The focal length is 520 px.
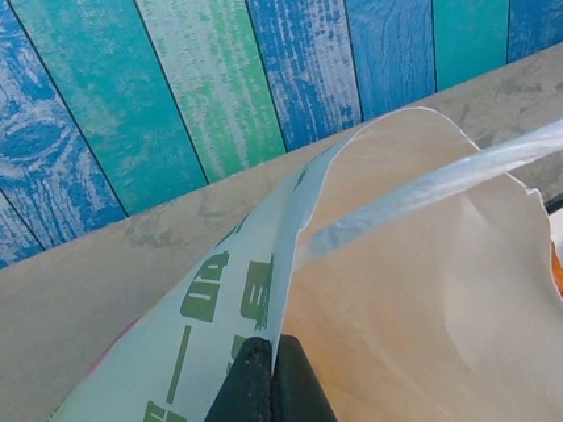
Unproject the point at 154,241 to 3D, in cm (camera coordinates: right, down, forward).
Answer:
(-12.5, 2.9, 50.4)

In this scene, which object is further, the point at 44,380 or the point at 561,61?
the point at 561,61

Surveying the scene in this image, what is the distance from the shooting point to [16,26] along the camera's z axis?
41.3 centimetres

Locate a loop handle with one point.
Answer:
(476, 168)

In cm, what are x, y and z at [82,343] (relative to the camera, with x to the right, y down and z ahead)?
(-16.9, 11.2, 43.5)

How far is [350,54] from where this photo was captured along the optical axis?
53.2 cm

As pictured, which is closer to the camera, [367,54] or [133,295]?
[133,295]

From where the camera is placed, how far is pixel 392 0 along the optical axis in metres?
0.512

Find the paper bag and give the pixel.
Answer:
(442, 318)

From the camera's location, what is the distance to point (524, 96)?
537 mm

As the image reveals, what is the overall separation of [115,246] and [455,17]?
0.432 meters

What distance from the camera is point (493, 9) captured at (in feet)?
1.823

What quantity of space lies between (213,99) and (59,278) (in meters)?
0.231

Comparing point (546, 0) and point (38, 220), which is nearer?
point (38, 220)

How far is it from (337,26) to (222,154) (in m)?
0.178

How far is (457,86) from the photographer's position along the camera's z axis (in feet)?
1.888

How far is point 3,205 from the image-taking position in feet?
1.651

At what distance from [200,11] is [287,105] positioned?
0.137 metres

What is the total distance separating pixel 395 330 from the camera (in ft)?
0.508
